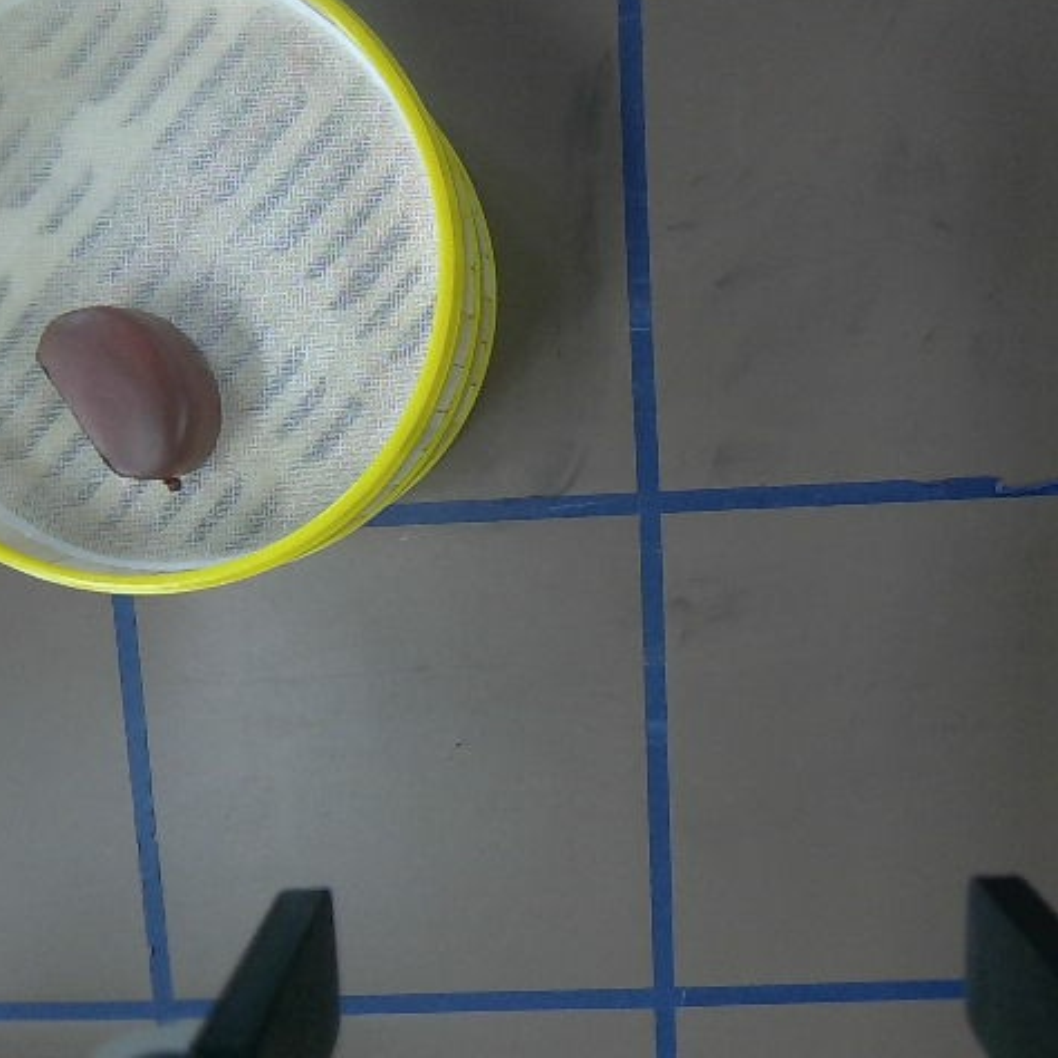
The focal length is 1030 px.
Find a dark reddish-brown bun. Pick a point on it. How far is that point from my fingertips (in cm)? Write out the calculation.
Where the fingertips would meet: at (643, 903), depth ≈ 16.0 cm
Dark reddish-brown bun: at (130, 391), depth ≈ 34.6 cm
Ahead = object depth − fingertip depth = 34.6 − 16.0 = 18.6 cm
Right of the fingertips ≈ -15.9 cm
Down from the fingertips ≈ -10.2 cm
Total distance = √(ahead² + right² + down²) = √(18.6² + (-15.9)² + (-10.2)²) = 26.5 cm
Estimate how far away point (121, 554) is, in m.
0.378
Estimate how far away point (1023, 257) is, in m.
0.442
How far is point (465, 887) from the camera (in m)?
0.489
